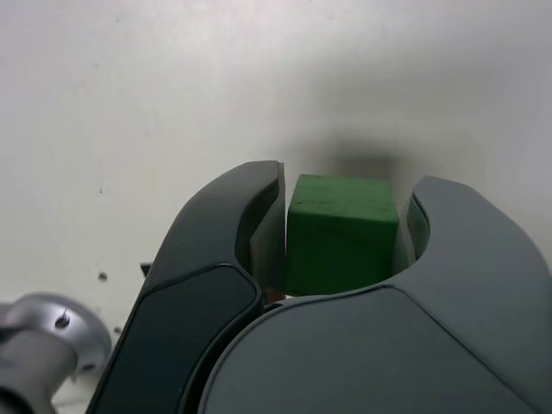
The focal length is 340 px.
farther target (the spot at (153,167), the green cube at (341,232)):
spot at (153,167)
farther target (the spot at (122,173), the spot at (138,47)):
spot at (122,173)
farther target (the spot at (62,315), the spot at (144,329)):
spot at (62,315)
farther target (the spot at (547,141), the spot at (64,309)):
spot at (64,309)
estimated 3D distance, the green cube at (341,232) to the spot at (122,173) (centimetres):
19.8
